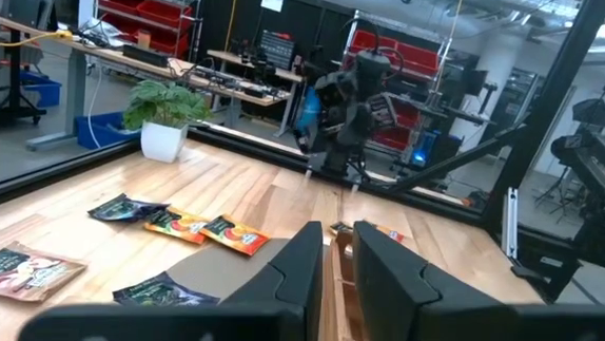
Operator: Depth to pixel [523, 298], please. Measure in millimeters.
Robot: 507 mm.
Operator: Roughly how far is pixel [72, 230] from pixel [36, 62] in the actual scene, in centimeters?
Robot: 315.0 cm.
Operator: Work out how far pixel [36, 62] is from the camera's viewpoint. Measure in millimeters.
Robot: 2738 mm.
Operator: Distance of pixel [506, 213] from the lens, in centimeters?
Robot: 69.8 cm.
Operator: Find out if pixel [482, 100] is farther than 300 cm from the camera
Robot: Yes.
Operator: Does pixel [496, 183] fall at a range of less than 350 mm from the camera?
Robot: No.
